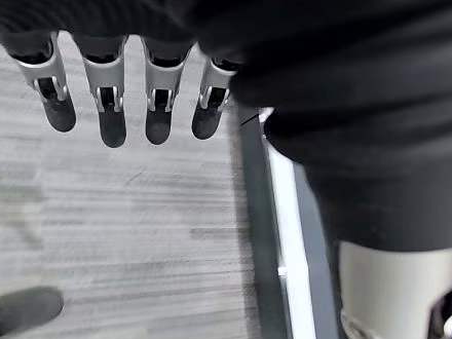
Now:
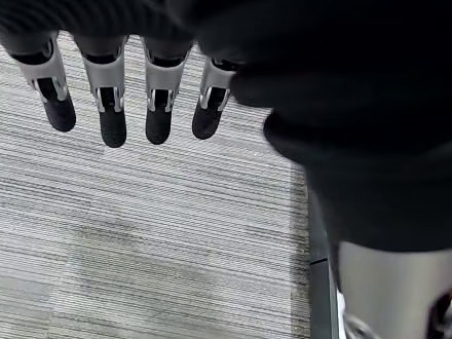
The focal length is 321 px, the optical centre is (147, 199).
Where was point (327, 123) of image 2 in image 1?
on the gripper
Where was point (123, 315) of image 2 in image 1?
[104, 180]
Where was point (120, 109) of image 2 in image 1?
on the gripper
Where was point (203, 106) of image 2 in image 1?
on the gripper
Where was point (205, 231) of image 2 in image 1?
hidden
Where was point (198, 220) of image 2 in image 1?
hidden
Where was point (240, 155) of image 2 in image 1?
hidden
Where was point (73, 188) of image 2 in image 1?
hidden
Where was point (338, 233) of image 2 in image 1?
on the gripper
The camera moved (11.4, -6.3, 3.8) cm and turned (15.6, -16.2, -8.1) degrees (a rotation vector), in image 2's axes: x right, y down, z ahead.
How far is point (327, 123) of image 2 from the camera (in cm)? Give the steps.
In image 1: it moves with the camera, so can't triangulate
Depth ≈ 5.9 cm
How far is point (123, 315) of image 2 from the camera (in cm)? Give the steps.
In image 1: (104, 180)
Lens distortion: small
With the camera's turn undone = (104, 180) rotated by (-15.6, 16.2, 8.1) degrees = (193, 269)
Disparity in x = 193 − 123 = 70 px
Pixels from centre = 193 − 147 = 46 px
Depth = (focal length × move right − pixels from centre × move ahead) ÷ disparity = (321 × 11.4 − 46 × 3.8) ÷ 70 = (3659.4 − 174.8) ÷ 70 = 3484.6 ÷ 70 = 49.8 cm
